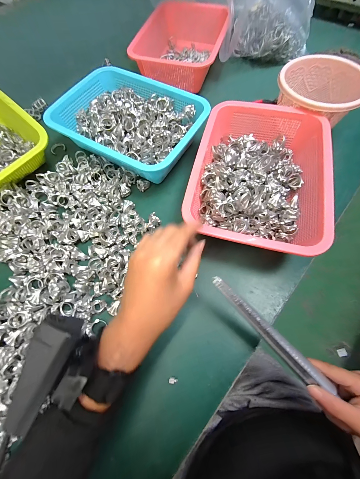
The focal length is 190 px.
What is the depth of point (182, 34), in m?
0.440
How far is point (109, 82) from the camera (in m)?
0.343
